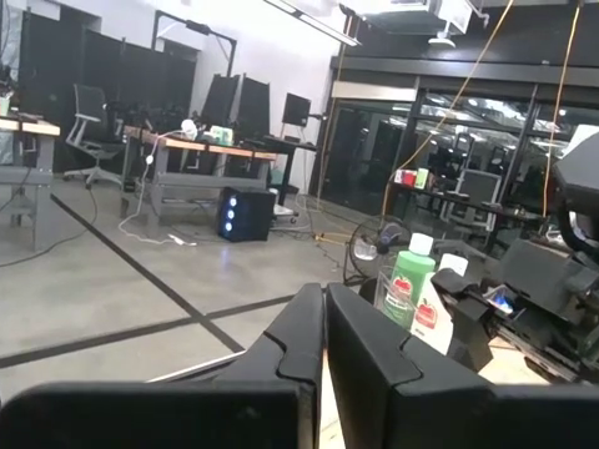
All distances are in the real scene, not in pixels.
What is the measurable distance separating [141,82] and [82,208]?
1.54 meters

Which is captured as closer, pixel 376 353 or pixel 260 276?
pixel 376 353

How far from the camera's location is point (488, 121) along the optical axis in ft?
14.79

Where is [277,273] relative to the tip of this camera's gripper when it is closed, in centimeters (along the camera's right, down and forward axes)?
(-18.3, 37.1, 309.1)

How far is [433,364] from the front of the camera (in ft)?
0.21

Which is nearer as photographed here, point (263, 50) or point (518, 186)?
point (518, 186)

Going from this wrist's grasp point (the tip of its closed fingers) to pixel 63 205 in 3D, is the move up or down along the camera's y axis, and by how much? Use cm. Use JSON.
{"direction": "up", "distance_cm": 20.1}

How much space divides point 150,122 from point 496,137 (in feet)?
11.78

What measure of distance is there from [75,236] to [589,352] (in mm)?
3377

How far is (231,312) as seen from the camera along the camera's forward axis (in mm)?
2418

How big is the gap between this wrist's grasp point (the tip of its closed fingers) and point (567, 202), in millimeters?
233

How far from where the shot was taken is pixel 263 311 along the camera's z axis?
8.278 ft

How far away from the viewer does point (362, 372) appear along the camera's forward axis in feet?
0.23

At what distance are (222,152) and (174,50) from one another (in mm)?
1806

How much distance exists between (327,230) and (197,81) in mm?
2281

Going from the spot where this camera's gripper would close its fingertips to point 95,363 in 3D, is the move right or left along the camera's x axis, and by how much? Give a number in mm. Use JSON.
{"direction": "left", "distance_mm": 887}

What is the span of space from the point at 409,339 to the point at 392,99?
5383 mm

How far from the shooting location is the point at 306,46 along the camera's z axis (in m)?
5.25

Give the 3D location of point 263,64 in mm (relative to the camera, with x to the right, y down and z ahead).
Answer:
(-443, -1984, 4997)

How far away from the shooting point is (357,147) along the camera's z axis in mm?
5377

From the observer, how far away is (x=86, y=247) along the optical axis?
9.474 feet

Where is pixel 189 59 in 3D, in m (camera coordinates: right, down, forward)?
(-1.247, -1.864, 4.530)

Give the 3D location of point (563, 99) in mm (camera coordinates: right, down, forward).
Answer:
(2628, -1249, 4033)

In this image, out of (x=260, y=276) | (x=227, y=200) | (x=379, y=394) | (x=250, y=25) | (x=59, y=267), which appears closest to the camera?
(x=379, y=394)

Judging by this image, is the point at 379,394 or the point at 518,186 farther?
the point at 518,186

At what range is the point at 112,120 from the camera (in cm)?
422.9

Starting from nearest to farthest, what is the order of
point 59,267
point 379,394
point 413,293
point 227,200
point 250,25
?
point 379,394 → point 413,293 → point 59,267 → point 227,200 → point 250,25
